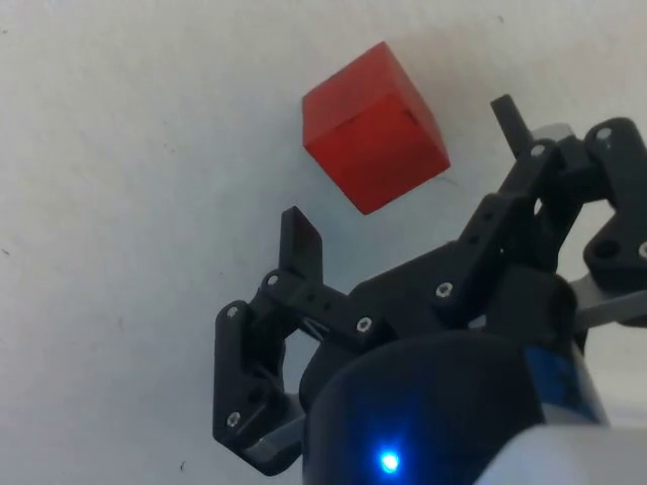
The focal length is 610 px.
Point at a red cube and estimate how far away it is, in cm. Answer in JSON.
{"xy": [371, 127], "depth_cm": 26.7}
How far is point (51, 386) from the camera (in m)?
0.450
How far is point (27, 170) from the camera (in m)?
0.332
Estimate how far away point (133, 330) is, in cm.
41.6
